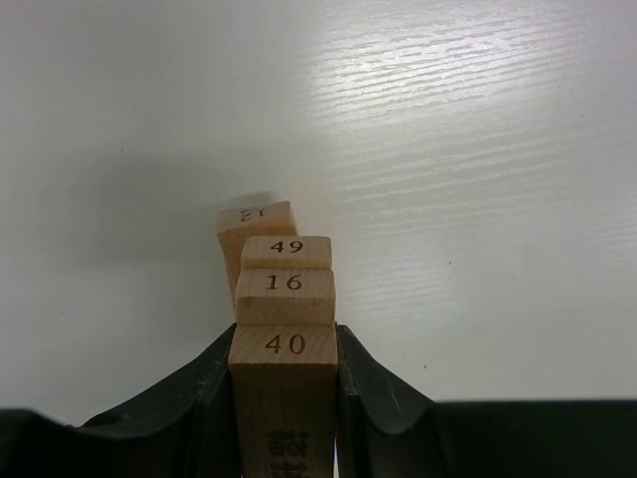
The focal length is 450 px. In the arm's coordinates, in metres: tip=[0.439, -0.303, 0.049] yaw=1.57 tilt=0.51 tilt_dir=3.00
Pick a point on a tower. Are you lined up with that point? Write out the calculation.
Tower: at (285, 279)
Spot straight below the gripper: (289, 332)
Gap right in the picture ≈ -0.002 m
Gap up in the picture ≈ 0.027 m
Picture right, in the arm's axes = (cos(yaw), sin(yaw)) = (cos(1.57), sin(1.57)) = (0.001, 1.000)
Picture up, in the arm's axes = (-sin(yaw), cos(yaw)) = (-1.000, 0.001)
Move = gap right * picture right + gap up * picture up = -0.002 * (0.001, 1.000) + 0.027 * (-1.000, 0.001) = (-0.027, -0.002) m
Goal = tip + move = (0.439, -0.303) + (-0.027, -0.002) = (0.412, -0.305) m
Distance to move = sqrt((-0.027)^2 + (-0.002)^2) = 0.027 m
Lined up (within 0.02 m)? 0.027 >= 0.02, so no
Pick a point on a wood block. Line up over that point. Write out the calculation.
Wood block: at (283, 460)
Spot straight below the gripper: (289, 332)
Gap right in the picture ≈ -0.004 m
Gap up in the picture ≈ -0.018 m
Picture right, in the arm's axes = (cos(yaw), sin(yaw)) = (cos(1.57), sin(1.57)) = (0.001, 1.000)
Picture up, in the arm's axes = (-sin(yaw), cos(yaw)) = (-1.000, 0.001)
Move = gap right * picture right + gap up * picture up = -0.004 * (0.001, 1.000) + (-0.018) * (-1.000, 0.001) = (0.018, -0.004) m
Goal = tip + move = (0.439, -0.303) + (0.018, -0.004) = (0.457, -0.307) m
Distance to move = sqrt(0.018^2 + (-0.004)^2) = 0.018 m
Lined up to begin with (within 0.02 m)? 0.018 < 0.02, so yes
